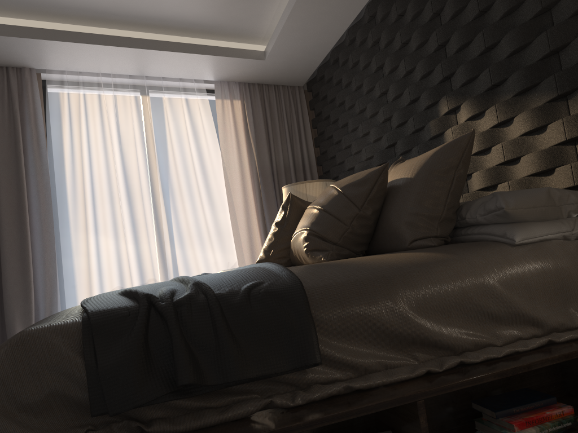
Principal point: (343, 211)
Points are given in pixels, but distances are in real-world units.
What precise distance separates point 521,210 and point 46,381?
5.18 ft

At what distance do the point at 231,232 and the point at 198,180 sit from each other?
0.57 meters

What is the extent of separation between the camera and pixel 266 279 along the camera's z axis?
1463 millimetres

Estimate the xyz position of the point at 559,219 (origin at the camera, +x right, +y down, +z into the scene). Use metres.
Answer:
(0.85, 0.03, 1.95)

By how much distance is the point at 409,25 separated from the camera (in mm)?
3252

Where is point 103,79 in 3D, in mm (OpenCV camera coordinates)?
(-2114, -1163, 4375)

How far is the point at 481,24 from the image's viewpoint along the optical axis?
2.62 m

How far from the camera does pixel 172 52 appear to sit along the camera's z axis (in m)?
4.12

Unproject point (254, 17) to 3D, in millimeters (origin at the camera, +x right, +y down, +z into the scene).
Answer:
(-733, -1600, 4082)

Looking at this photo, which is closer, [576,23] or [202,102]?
[576,23]

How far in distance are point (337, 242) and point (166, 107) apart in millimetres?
3159

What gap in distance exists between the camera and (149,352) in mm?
1212

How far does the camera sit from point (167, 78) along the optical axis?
464 cm

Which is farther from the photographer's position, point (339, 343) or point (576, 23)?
point (576, 23)

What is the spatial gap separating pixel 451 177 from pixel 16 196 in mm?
3438

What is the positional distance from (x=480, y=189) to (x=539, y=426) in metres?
1.50

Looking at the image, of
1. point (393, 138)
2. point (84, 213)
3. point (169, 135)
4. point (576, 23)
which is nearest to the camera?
point (576, 23)

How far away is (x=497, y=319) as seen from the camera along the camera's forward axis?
1596 millimetres

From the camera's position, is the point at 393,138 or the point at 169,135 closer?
the point at 393,138

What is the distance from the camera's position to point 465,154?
2.10 meters

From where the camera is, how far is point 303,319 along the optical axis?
135cm

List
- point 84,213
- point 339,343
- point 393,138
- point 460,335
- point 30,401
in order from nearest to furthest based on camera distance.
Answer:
point 30,401
point 339,343
point 460,335
point 393,138
point 84,213

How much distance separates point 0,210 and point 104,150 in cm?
91
